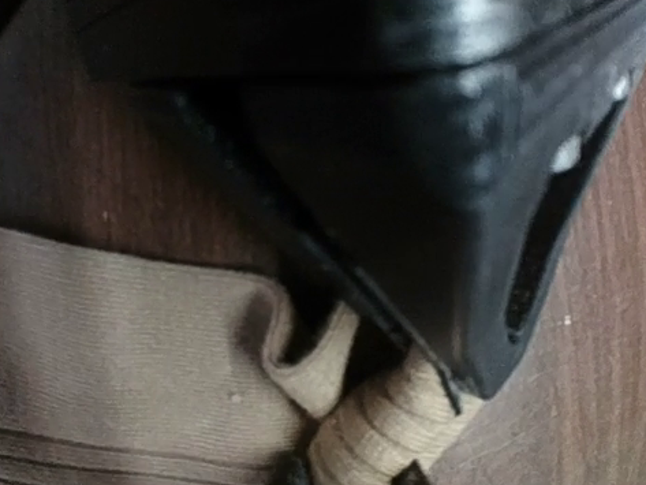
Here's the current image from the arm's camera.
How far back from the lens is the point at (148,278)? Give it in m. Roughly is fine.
0.09 meters
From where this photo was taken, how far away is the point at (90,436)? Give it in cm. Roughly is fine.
9 centimeters
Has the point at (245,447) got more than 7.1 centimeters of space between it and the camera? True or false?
true
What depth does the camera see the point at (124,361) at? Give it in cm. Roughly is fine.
9 centimeters
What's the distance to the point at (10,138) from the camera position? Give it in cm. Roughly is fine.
8 centimeters
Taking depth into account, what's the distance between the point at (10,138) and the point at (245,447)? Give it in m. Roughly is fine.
0.09 meters
